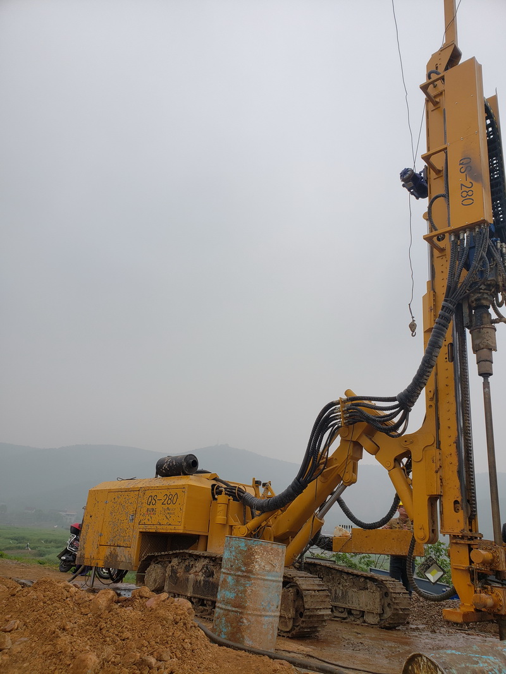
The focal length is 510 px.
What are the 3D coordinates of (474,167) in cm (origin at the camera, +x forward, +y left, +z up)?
(657, -282, 217)

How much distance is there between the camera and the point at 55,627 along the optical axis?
170 inches

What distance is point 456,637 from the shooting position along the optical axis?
7.64 m

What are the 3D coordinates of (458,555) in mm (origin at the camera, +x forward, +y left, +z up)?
(5738, -2291, -2443)

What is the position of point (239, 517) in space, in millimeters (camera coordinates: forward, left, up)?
(9008, 238, -3159)

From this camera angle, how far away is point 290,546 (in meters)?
8.16

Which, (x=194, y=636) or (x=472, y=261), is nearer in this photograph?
(x=194, y=636)

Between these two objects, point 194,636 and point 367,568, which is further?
point 367,568

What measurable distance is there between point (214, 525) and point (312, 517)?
185 cm

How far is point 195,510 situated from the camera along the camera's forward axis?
878 centimetres

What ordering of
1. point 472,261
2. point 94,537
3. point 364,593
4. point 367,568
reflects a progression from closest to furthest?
1. point 472,261
2. point 364,593
3. point 94,537
4. point 367,568

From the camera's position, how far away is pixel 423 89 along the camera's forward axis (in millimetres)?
7773

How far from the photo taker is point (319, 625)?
6.83 m

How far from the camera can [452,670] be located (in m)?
3.17

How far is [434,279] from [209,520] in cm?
551

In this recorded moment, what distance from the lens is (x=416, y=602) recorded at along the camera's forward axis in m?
11.0

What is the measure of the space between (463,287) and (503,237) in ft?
4.33

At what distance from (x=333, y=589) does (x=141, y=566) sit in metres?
3.43

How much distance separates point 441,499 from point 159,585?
16.7 feet

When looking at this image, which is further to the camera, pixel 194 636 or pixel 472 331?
pixel 472 331

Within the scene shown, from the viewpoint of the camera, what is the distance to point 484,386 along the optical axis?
20.6 ft

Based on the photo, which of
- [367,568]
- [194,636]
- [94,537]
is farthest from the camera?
[367,568]

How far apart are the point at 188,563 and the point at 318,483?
101 inches
